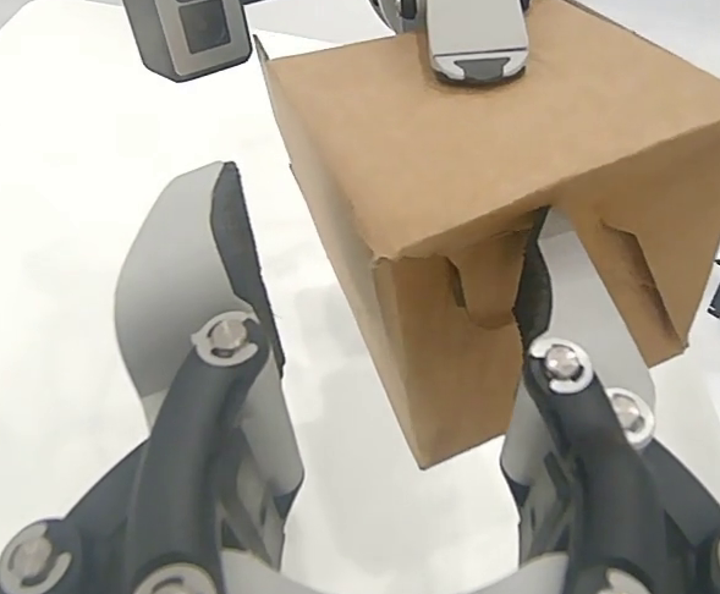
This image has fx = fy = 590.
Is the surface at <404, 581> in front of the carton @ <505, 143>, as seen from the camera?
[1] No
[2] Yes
[1]
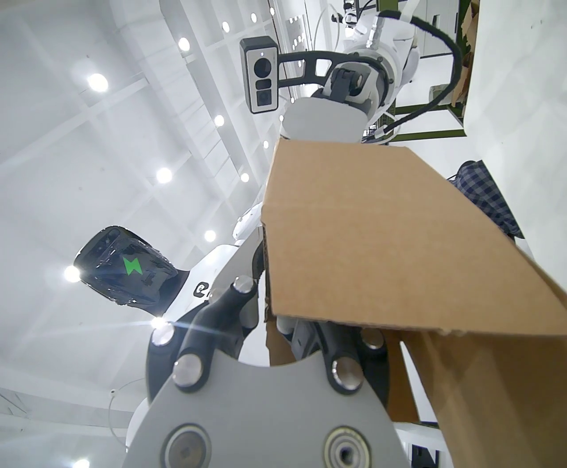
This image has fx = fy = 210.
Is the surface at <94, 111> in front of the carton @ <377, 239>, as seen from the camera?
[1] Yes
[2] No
[2]
